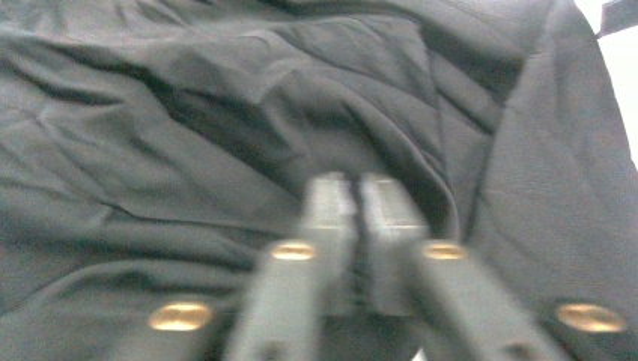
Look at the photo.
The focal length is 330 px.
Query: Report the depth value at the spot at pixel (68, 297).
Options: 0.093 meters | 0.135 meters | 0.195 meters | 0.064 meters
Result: 0.093 meters
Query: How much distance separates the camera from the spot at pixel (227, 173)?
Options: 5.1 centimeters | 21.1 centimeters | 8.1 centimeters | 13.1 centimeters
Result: 13.1 centimeters
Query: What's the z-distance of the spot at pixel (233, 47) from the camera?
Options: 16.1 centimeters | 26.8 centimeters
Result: 16.1 centimeters
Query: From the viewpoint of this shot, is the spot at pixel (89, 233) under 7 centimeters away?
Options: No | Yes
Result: No
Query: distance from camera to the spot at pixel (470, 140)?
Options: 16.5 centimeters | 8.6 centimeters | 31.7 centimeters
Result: 16.5 centimeters
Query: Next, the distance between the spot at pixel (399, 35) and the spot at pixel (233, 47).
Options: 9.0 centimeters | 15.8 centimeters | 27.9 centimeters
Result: 9.0 centimeters
